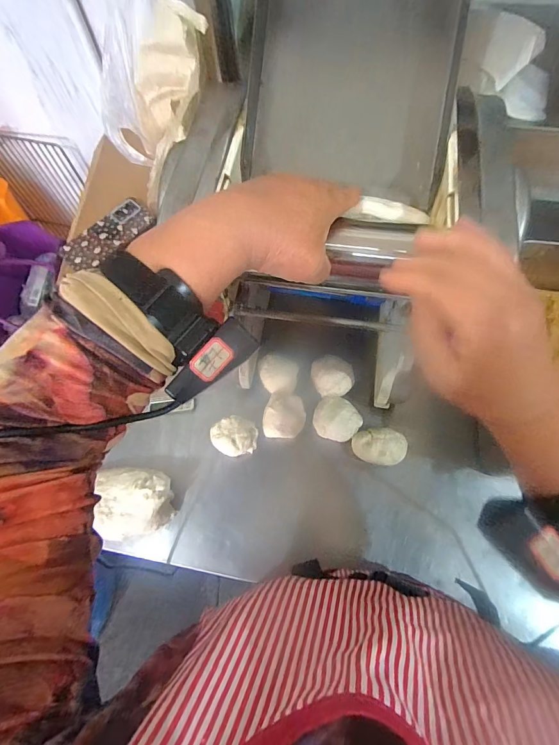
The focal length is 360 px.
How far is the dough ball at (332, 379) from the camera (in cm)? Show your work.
Opposite edges: (310, 376), (354, 376)
Actual size ≈ 7.1 cm
Size in pixels = 354 - 310 = 44 px
Distance from the camera = focal length × actual size / size in pixels = 360 × 7.1 / 44 = 58.1 cm
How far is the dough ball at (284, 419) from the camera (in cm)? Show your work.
Opposite edges: (284, 393), (284, 440)
Actual size ≈ 7.5 cm
Size in pixels = 440 - 393 = 47 px
Distance from the camera = focal length × actual size / size in pixels = 360 × 7.5 / 47 = 57.4 cm
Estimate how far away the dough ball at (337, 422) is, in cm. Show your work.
Opposite edges: (312, 420), (363, 420)
Actual size ≈ 8.0 cm
Size in pixels = 363 - 312 = 51 px
Distance from the camera = focal length × actual size / size in pixels = 360 × 8.0 / 51 = 56.5 cm
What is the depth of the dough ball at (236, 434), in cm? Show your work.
Opposite edges: (209, 435), (258, 435)
Actual size ≈ 7.7 cm
Size in pixels = 258 - 209 = 49 px
Distance from the camera = focal length × actual size / size in pixels = 360 × 7.7 / 49 = 56.6 cm
